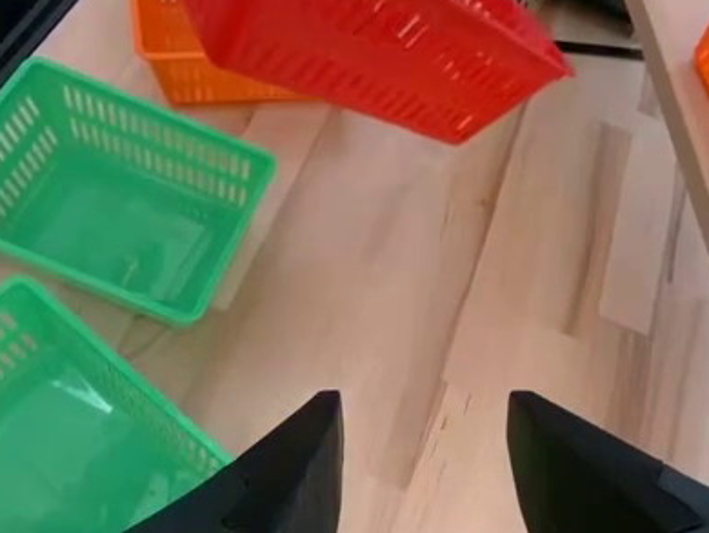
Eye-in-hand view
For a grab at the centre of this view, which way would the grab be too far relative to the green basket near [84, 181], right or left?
right
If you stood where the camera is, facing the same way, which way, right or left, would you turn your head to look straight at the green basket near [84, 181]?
left
